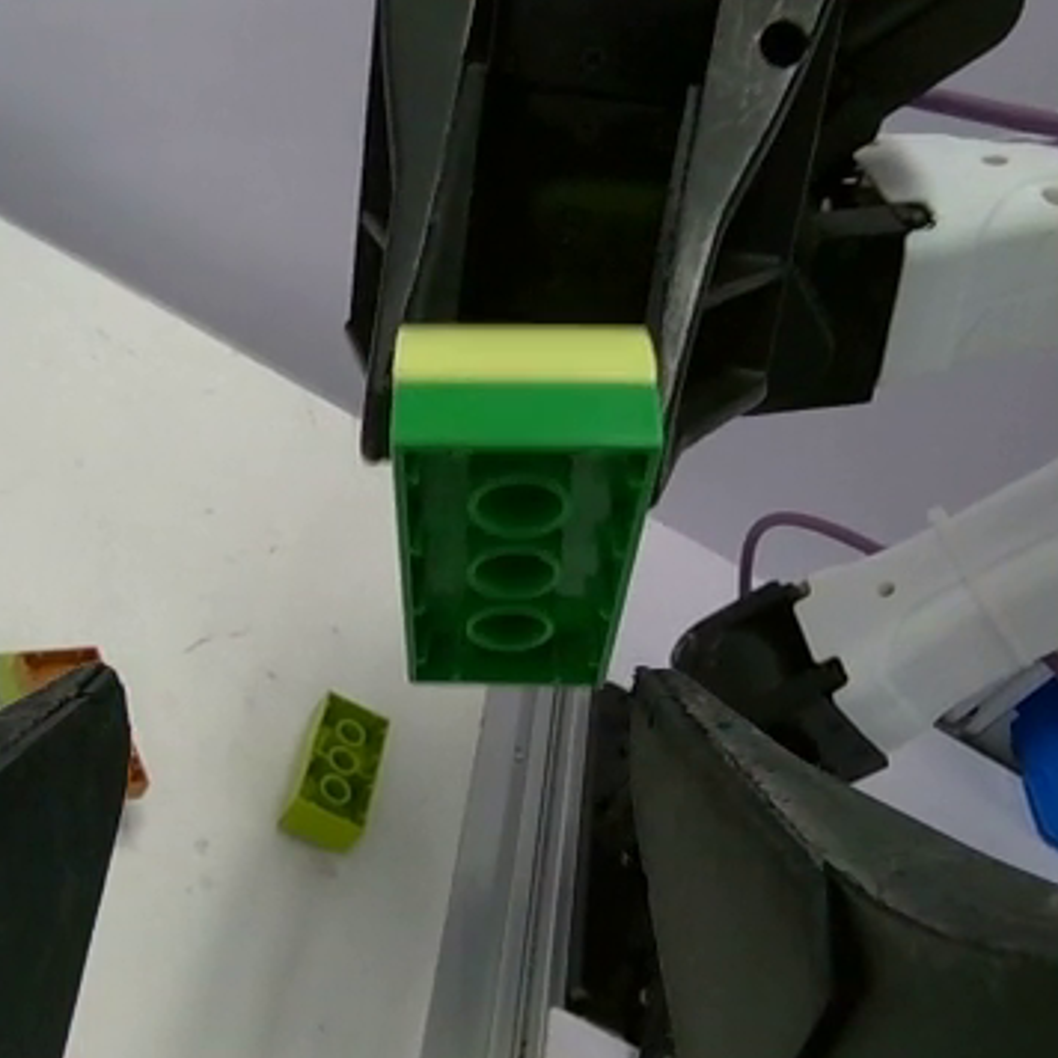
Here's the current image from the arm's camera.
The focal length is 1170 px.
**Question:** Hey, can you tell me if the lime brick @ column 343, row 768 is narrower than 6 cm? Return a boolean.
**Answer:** True

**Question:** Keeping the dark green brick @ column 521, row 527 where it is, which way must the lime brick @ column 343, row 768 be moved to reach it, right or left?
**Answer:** Right

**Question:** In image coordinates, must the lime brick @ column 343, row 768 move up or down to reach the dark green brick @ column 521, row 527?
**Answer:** Up

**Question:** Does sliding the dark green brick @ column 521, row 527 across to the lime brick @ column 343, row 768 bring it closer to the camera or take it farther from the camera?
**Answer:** Farther

